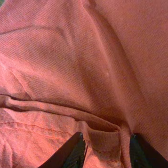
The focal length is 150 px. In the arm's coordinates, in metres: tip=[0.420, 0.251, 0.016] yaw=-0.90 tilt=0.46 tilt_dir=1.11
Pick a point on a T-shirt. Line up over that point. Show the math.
T-shirt: at (98, 70)
Where the gripper would land: (109, 134)
Offset right in the picture ≈ -0.009 m
Offset up in the picture ≈ 0.044 m
Picture right, in the arm's axes = (cos(yaw), sin(yaw)) = (cos(-0.90), sin(-0.90)) = (0.622, -0.783)
Picture up, in the arm's axes = (-sin(yaw), cos(yaw)) = (0.783, 0.622)
Move = offset right × picture right + offset up × picture up = -0.009 × (0.622, -0.783) + 0.044 × (0.783, 0.622) = (0.029, 0.034) m
New position = tip + move = (0.420, 0.251) + (0.029, 0.034) = (0.449, 0.285) m
Distance to move = √(0.029² + 0.034²) = 0.045 m
Lined up to begin with (within 0.02 m)? 0.045 ≥ 0.02, so no
